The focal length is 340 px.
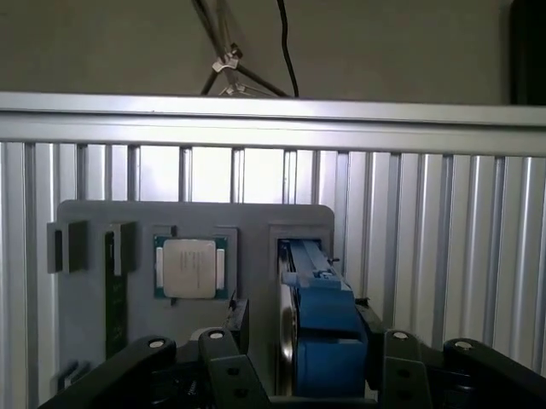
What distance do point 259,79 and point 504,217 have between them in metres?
0.61

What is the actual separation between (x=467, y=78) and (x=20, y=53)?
141.4 centimetres

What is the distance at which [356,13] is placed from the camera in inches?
41.38

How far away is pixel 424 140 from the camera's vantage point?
0.26 metres

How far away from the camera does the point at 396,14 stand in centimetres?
105.3

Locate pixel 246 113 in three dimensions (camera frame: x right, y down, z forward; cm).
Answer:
(-1.9, -7.1, 25.2)

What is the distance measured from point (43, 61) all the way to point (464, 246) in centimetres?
128.1

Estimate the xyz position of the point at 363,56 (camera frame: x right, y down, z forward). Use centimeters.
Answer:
(28.4, -48.0, 105.3)

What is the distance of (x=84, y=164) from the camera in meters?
0.26

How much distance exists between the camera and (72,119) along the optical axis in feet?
0.83

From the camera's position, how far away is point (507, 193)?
25.8 cm

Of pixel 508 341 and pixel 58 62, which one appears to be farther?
pixel 58 62

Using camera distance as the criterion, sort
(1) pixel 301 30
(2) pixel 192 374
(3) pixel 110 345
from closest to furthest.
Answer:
(2) pixel 192 374 < (3) pixel 110 345 < (1) pixel 301 30

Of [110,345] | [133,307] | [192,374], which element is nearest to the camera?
[192,374]

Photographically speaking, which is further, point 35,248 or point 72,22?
point 72,22

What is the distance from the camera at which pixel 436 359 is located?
10.9 cm

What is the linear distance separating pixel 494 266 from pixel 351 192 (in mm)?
126

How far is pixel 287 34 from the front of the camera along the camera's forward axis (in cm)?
104.7

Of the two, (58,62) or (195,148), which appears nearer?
(195,148)

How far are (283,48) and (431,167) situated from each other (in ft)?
3.00

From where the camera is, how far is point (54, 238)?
0.739ft

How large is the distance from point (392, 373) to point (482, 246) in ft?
0.71

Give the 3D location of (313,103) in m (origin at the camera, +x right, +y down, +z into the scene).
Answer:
(0.031, -0.079, 0.252)
